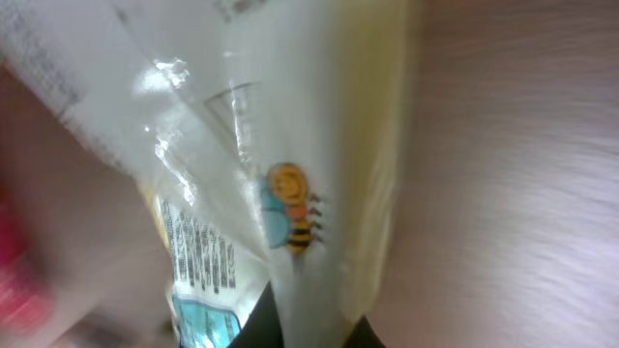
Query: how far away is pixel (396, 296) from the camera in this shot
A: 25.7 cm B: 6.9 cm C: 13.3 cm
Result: C: 13.3 cm
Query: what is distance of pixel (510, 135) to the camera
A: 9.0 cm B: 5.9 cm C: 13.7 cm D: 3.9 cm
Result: A: 9.0 cm
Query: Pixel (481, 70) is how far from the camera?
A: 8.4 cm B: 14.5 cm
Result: A: 8.4 cm
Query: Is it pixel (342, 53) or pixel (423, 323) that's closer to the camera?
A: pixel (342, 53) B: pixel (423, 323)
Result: A: pixel (342, 53)
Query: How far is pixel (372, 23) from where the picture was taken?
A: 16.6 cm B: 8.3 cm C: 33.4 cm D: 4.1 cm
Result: B: 8.3 cm
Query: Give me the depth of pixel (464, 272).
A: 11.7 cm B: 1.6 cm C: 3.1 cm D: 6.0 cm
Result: A: 11.7 cm
